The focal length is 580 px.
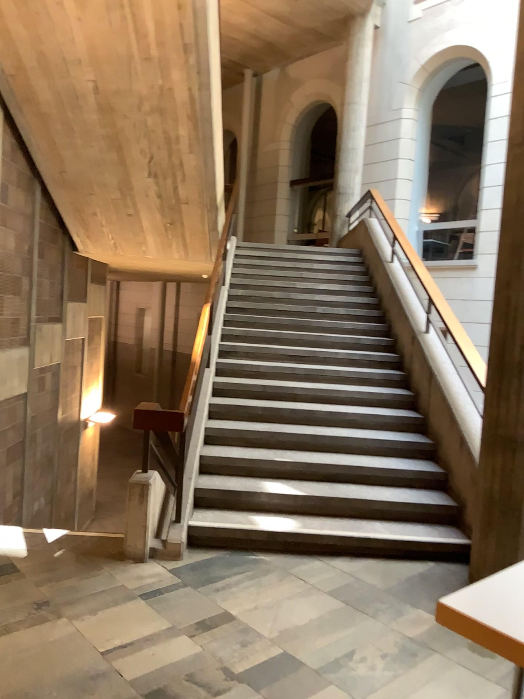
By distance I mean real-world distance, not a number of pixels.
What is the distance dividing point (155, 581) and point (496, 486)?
2069mm

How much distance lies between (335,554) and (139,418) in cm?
161

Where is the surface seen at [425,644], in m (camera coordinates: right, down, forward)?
(0.81, 1.49, 2.83)

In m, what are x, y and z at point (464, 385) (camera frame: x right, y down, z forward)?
(1.58, 0.34, 4.49)

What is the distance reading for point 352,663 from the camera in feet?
8.69

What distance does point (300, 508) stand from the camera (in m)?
4.22

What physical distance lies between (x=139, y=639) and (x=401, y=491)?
7.52 feet

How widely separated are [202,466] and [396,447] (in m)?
1.59

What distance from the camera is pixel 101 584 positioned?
3230mm

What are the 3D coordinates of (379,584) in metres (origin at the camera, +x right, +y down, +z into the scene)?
(0.71, 1.46, 3.47)

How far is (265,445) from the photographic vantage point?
466cm

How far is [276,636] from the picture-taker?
2846 mm

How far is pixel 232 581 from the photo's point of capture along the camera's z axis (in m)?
3.38

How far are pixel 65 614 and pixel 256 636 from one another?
3.17 ft

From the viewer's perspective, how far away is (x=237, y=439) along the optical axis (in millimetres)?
4680

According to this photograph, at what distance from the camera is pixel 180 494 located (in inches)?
160

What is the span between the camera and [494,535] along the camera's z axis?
3436mm
